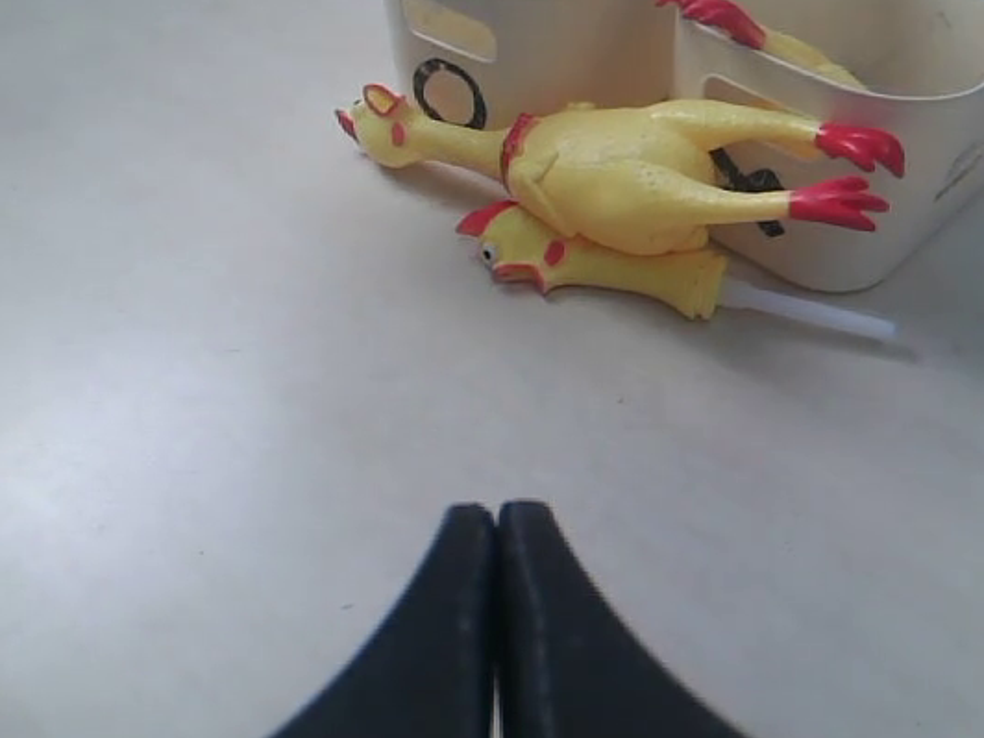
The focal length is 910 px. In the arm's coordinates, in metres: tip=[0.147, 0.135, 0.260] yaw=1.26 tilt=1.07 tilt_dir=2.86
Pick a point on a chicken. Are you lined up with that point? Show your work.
Chicken: pixel (616, 178)
Where the gripper would land if lowered straight down: below the picture
Gap right in the picture ~ 0.058 m
Gap up in the picture ~ 0.324 m
Picture right, in the arm's axes = (cos(yaw), sin(yaw)) = (cos(1.26), sin(1.26)) = (0.306, 0.952)
Picture up, in the arm's axes = (-sin(yaw), cos(yaw)) = (-0.952, 0.306)
Move = gap right * picture right + gap up * picture up = 0.058 * (0.306, 0.952) + 0.324 * (-0.952, 0.306) = (-0.291, 0.154) m
New position = tip + move = (0.147, 0.135) + (-0.291, 0.154) = (-0.144, 0.289) m
Length of the move = sqrt((-0.291)**2 + 0.154**2) = 0.329 m
Lined up (within 0.02 m)? 0.329 >= 0.02, so no
